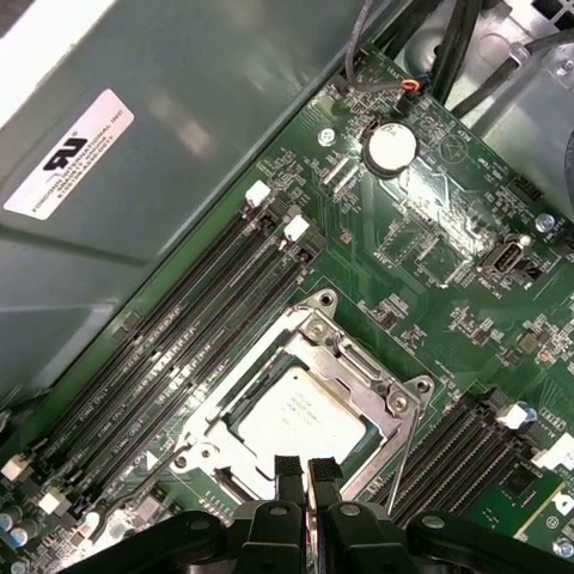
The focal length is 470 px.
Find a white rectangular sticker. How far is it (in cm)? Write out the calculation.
Pixel: (107, 118)
Endpoints: (22, 214), (121, 102)
Apparent size = sqrt((121 - 22)^2 + (214 - 102)^2) = 149 px
Real size: about 3.0 cm
Distance from the camera = focal length * real size / apparent size = 470 * 3.0 / 149 = 9.5 cm
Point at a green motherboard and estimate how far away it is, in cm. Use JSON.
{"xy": [455, 284], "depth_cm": 20.3}
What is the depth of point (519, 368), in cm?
20.2
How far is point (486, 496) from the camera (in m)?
0.20
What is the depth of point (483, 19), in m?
0.22
